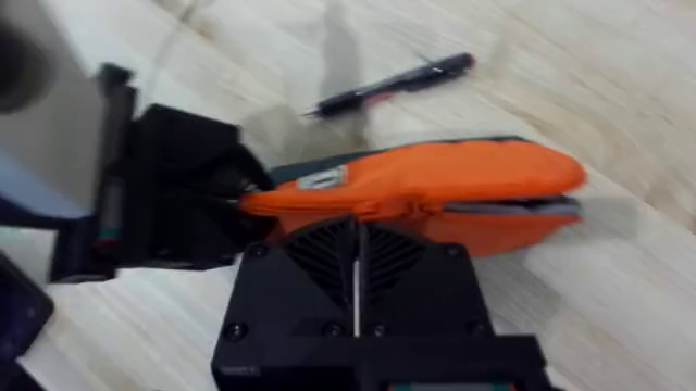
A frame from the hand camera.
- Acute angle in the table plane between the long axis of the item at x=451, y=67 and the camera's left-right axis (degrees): 15°
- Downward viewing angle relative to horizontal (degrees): 79°
